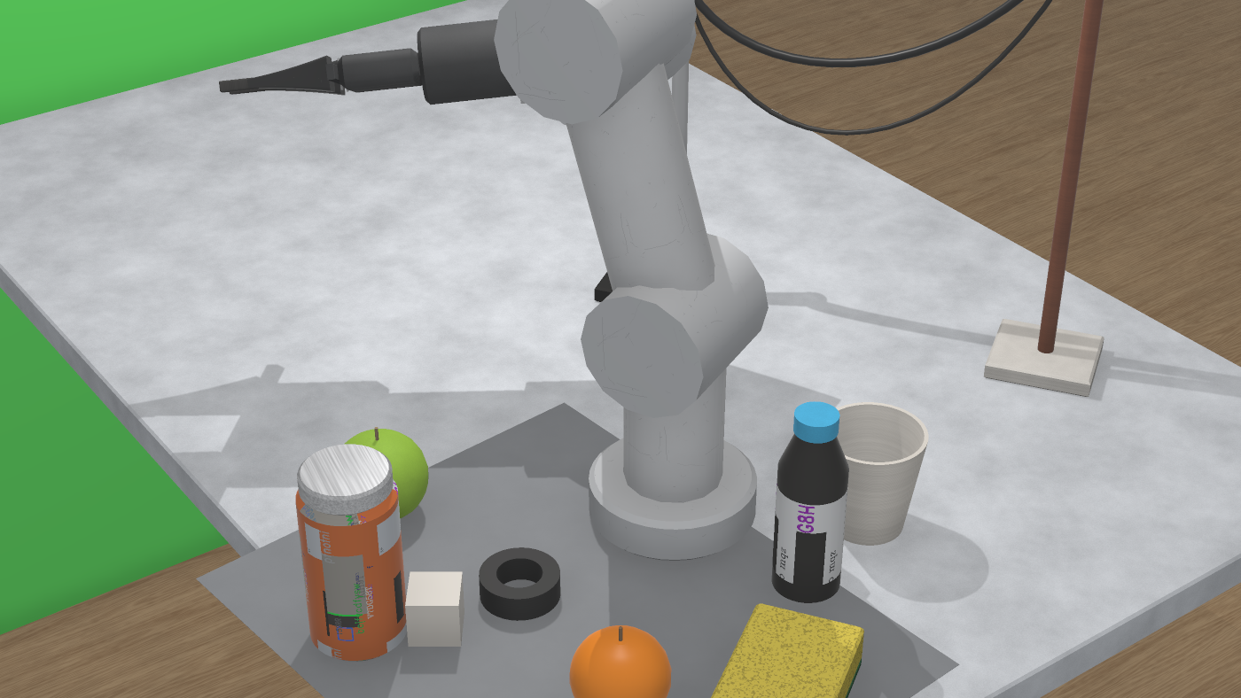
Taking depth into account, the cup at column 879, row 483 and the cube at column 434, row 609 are 0.32 meters apart.
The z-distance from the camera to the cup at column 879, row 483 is 1.36 meters.
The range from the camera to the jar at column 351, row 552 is 1.24 meters.
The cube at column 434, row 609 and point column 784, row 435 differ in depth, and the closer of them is the cube at column 434, row 609.
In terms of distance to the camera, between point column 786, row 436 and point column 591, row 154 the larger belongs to point column 786, row 436.
